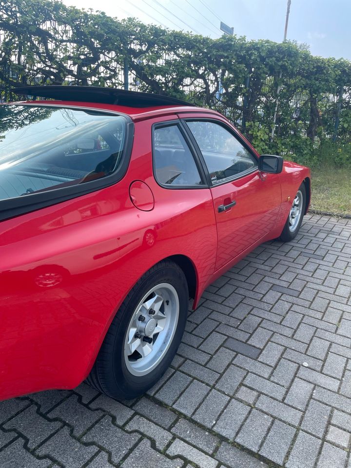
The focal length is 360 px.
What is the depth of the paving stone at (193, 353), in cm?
256.4
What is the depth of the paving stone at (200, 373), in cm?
238.7
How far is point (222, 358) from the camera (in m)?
2.509
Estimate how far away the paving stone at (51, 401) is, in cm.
214.6
